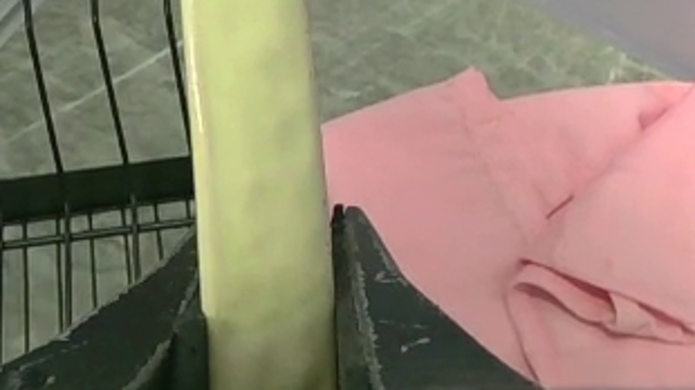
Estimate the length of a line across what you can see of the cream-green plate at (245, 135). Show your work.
True size ~ 1.6 cm
Edges: (190, 133), (320, 122)
Size in the image = sqrt((320 - 190)**2 + (133 - 122)**2) = 130 px
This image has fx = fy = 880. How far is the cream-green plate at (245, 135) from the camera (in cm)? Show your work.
Depth = focal length * true size / size in the image = 880 * 1.6 / 130 = 10.8 cm
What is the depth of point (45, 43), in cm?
55.9
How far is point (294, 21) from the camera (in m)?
0.108
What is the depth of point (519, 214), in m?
0.502
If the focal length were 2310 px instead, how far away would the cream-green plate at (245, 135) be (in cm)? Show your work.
Depth = focal length * true size / size in the image = 2310 * 1.6 / 130 = 28.4 cm
